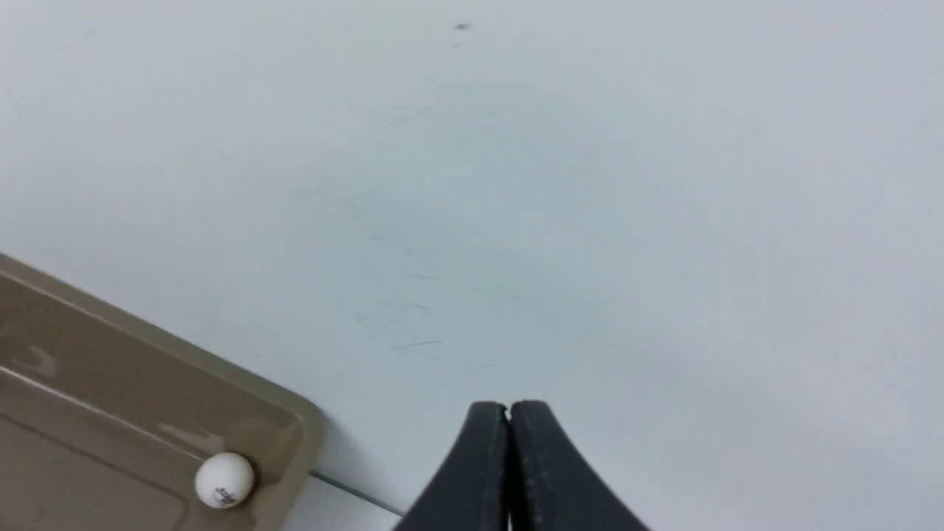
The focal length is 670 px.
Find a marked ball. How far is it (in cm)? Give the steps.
Pixel: (225, 479)
Opposite edges: (205, 461), (242, 498)
Size in the image = √((242 - 205)² + (498 - 461)²) = 52 px
Physical size ≈ 4.0 cm
Depth = focal length · physical size / size in the image = 670 · 4.0 / 52 = 51.5 cm
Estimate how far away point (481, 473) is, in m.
0.089
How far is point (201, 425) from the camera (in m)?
0.510
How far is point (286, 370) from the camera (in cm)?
46.2
